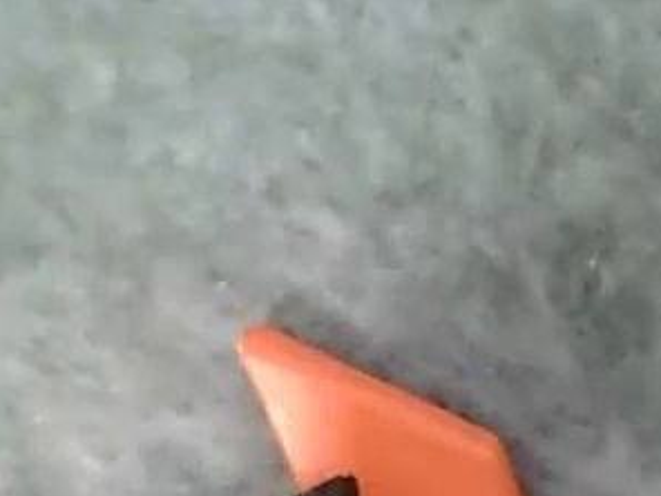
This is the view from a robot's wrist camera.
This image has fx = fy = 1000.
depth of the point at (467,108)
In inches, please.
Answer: 5.1
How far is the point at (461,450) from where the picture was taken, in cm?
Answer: 12.9
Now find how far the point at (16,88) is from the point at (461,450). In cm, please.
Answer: 7.3
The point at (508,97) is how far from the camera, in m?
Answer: 0.130
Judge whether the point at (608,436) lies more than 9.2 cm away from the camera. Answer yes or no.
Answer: Yes
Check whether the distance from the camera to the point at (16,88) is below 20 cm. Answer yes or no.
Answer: Yes
